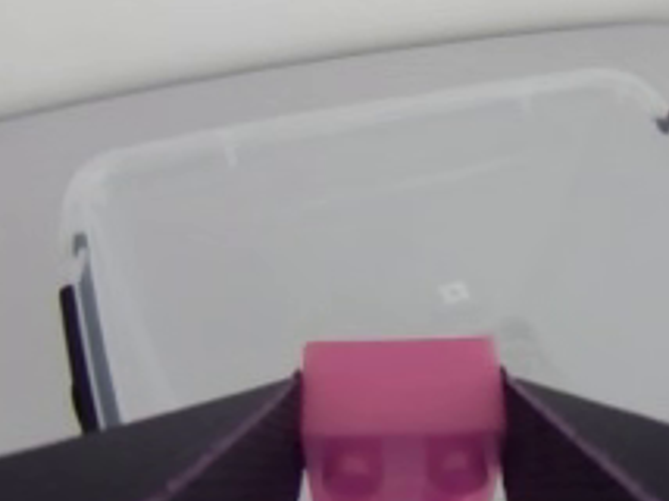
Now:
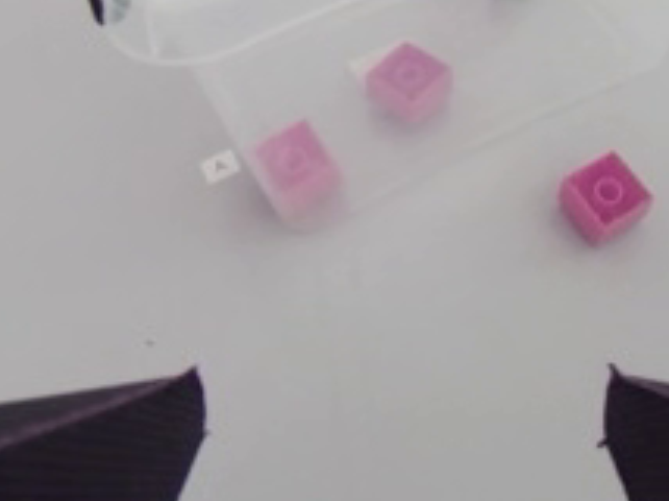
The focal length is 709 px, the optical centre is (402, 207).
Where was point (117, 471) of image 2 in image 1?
on the gripper
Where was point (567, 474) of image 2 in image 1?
out of view
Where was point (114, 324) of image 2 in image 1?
out of view
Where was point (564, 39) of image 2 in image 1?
out of view
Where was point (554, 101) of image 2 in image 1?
out of view
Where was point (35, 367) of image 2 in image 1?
out of view
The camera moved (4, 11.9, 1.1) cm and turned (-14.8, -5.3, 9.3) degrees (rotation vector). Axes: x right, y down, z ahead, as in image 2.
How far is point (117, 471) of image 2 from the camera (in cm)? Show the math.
Match in image 1: it moves with the camera, so can't triangulate
Estimated depth ≈ 7.8 cm
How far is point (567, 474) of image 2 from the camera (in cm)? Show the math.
Match in image 1: out of view, so can't triangulate
Estimated depth ≈ 27.7 cm
